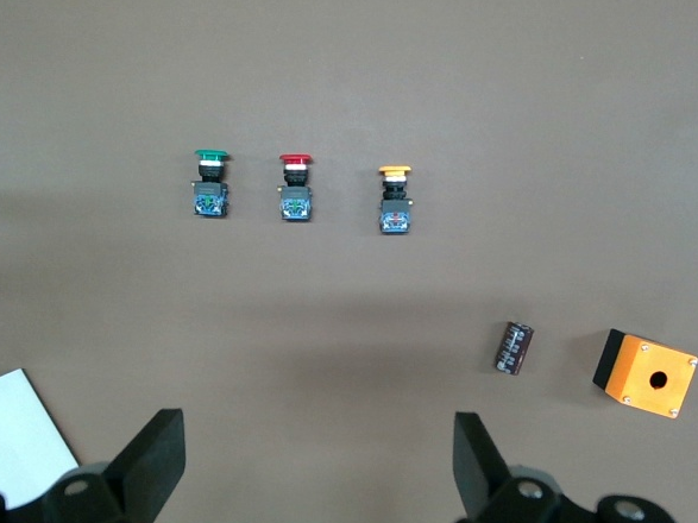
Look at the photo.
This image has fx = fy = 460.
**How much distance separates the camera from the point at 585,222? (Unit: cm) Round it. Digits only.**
57

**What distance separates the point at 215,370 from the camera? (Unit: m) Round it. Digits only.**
0.60

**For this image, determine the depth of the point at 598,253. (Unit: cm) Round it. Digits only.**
57

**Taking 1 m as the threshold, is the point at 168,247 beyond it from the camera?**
No

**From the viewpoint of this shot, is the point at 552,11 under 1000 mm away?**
Yes

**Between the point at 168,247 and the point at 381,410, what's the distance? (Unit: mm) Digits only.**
345

